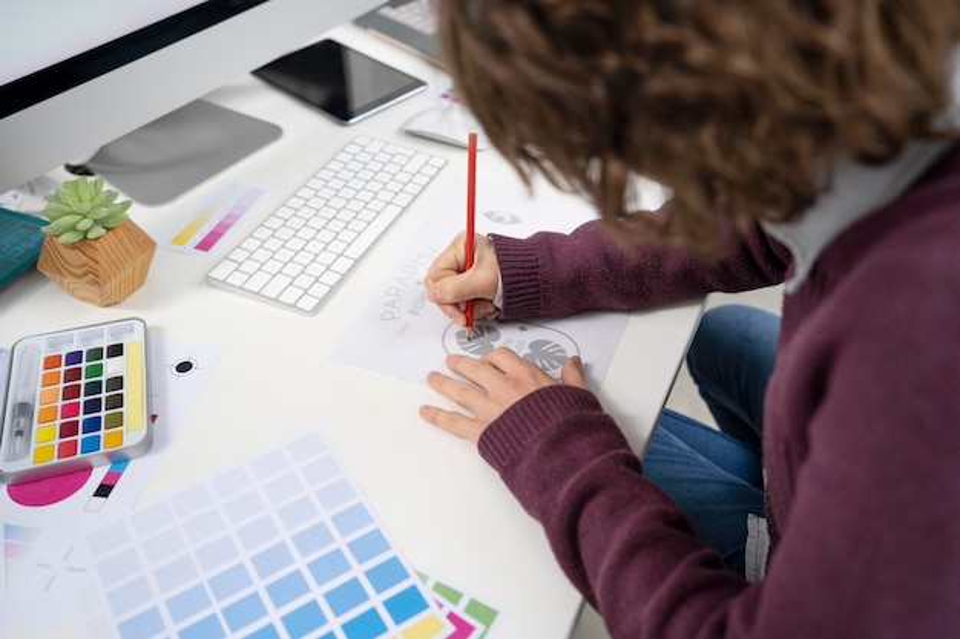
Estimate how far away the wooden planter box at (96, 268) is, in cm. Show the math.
Edge pixels: (37, 262), (151, 262)
Physical size ~ 10.0 cm
Size in the image = 151 - 37 = 114 px
Focal length ~ 800 px
Depth = focal length * physical size / size in the image = 800 * 10.0 / 114 = 70.2 cm
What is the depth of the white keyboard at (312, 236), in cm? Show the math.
Edge pixels: (209, 281), (446, 160)
Physical size ~ 26.0 cm
Size in the image = sqrt((446 - 209)**2 + (281 - 160)**2) = 266 px
Depth = focal length * physical size / size in the image = 800 * 26.0 / 266 = 78.2 cm
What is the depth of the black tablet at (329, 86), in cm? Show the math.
Edge pixels: (253, 72), (425, 86)
Physical size ~ 21.6 cm
Size in the image = sqrt((425 - 253)**2 + (86 - 72)**2) = 173 px
Depth = focal length * physical size / size in the image = 800 * 21.6 / 173 = 99.9 cm
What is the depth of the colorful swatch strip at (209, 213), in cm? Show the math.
Edge pixels: (246, 183), (182, 251)
Physical size ~ 9.4 cm
Size in the image = sqrt((246 - 182)**2 + (251 - 183)**2) = 93 px
Depth = focal length * physical size / size in the image = 800 * 9.4 / 93 = 80.9 cm
